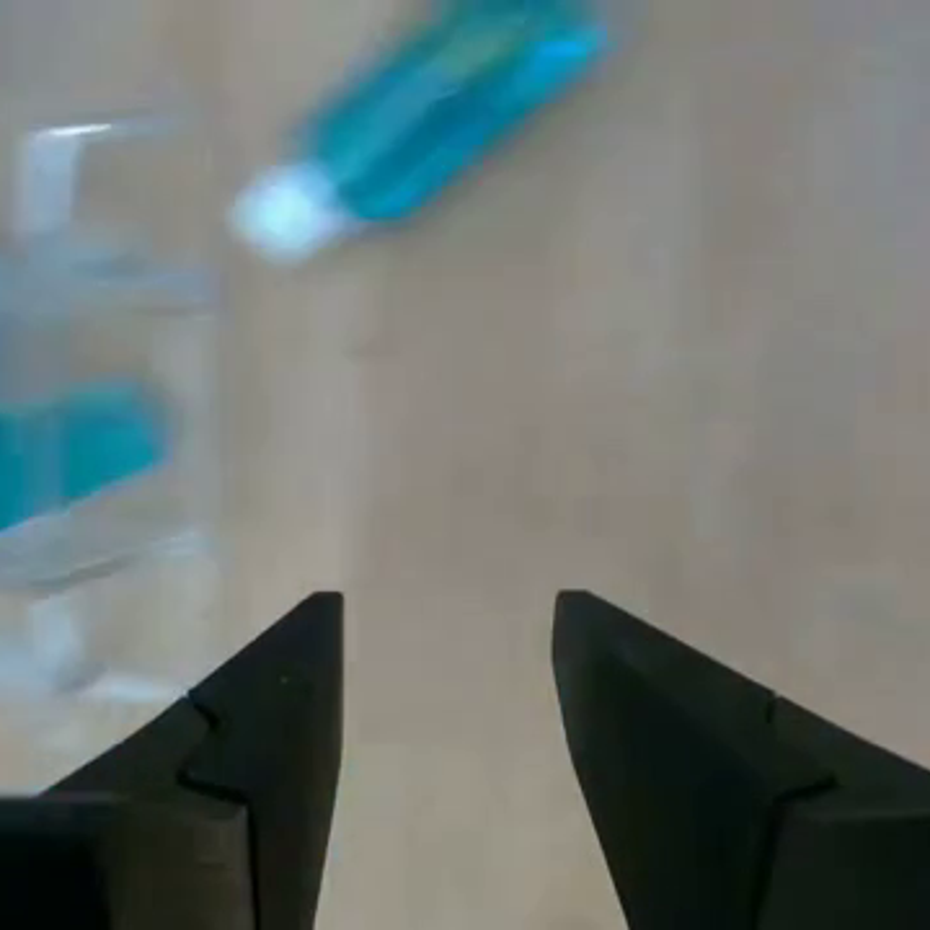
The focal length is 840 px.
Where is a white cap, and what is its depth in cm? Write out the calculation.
Position in the image: (288, 218)
Endpoints: (262, 174), (312, 252)
Span in the image = √((312 - 262)² + (252 - 174)²) = 93 px
True span ≈ 2.3 cm
Distance = focal length × true span / span in the image = 840 × 2.3 / 93 = 20.8 cm
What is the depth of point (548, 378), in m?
0.21
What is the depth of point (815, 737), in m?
0.07
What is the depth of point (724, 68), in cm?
19.0
